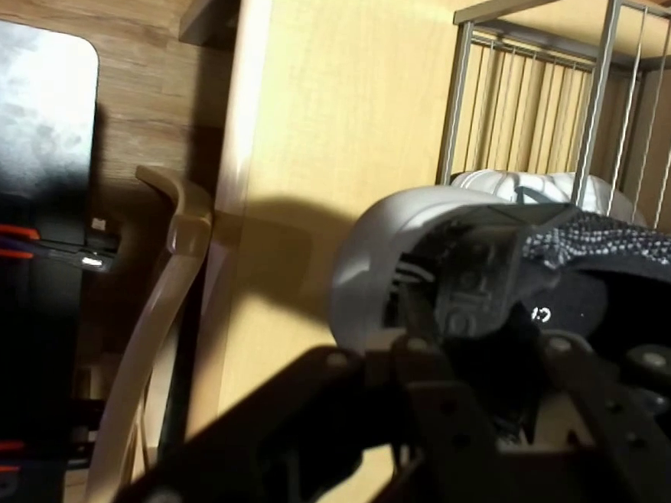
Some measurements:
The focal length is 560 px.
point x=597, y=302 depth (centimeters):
18.3
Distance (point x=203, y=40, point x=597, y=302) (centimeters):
120.4
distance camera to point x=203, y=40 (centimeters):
122.7
